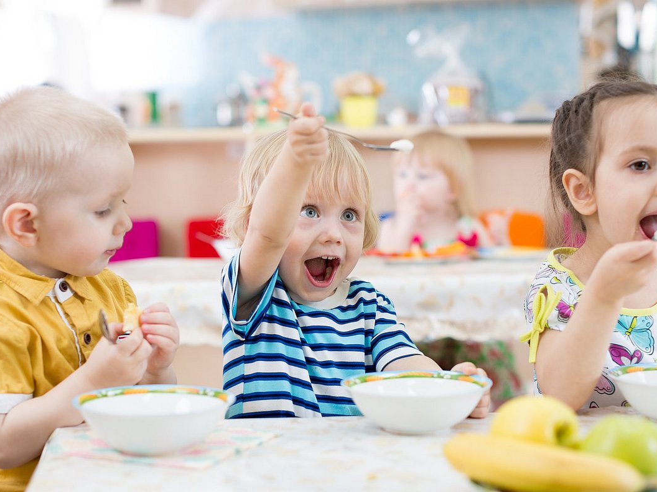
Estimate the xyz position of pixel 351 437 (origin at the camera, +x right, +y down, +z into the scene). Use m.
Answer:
(0.02, 0.18, 0.78)

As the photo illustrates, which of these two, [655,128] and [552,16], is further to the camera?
[552,16]

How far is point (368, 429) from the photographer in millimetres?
806

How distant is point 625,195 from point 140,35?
3.67m

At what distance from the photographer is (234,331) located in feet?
3.54

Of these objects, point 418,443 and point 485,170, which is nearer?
point 418,443

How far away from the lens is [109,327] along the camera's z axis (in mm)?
868

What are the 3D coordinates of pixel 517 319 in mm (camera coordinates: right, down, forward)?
(468, 182, 2005)

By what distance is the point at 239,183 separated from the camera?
1.19 m

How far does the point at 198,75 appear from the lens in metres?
4.25

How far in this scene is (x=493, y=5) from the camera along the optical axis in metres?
4.01

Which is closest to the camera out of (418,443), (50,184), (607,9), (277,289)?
(418,443)

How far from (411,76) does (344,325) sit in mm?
3119

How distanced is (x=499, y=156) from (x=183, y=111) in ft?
5.39

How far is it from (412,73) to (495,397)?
7.24 ft

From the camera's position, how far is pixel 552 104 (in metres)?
3.76

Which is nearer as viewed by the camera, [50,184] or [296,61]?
[50,184]

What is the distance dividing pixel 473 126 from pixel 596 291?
2963mm

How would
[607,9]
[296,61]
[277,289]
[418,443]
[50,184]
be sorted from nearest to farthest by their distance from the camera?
1. [418,443]
2. [50,184]
3. [277,289]
4. [607,9]
5. [296,61]

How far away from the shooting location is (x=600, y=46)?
366cm

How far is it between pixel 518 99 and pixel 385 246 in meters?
1.62

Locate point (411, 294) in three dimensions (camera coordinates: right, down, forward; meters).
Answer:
(0.20, 0.12, 1.97)

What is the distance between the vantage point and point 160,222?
4155 millimetres
